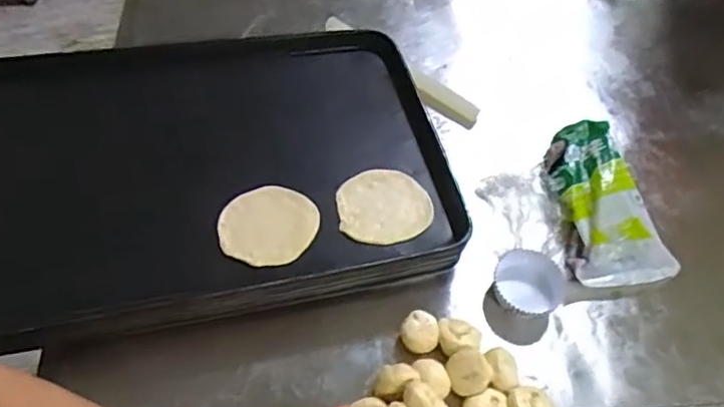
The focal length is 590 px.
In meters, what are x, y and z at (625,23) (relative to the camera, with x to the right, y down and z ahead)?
(0.484, -0.331, 1.069)

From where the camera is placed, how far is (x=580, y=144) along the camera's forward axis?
821mm

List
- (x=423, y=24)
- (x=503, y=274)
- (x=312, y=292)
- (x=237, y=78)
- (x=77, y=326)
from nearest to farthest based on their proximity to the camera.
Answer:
(x=77, y=326) < (x=312, y=292) < (x=503, y=274) < (x=237, y=78) < (x=423, y=24)

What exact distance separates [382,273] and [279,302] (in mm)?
120

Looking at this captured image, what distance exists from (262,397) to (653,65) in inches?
33.35

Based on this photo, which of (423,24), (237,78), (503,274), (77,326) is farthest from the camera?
(423,24)

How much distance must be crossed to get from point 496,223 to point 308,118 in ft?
0.965

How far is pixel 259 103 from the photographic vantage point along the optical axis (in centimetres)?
79.9

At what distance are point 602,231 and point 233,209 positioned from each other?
465 millimetres

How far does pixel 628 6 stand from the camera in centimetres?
109.4

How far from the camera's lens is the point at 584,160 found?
2.646ft

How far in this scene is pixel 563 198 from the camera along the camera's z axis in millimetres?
779

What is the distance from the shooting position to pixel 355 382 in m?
0.635

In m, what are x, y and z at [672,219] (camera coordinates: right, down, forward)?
(0.432, 0.022, 0.805)

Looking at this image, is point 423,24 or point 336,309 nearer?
point 336,309

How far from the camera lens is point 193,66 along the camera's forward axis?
795 mm

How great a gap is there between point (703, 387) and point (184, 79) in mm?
741

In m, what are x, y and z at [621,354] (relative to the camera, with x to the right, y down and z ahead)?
(0.305, 0.178, 0.683)

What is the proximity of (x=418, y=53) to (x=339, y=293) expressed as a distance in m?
0.482

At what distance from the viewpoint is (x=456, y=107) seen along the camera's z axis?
2.944ft

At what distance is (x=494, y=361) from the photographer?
0.631 meters

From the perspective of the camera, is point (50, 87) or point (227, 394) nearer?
point (227, 394)

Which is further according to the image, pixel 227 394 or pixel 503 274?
pixel 503 274
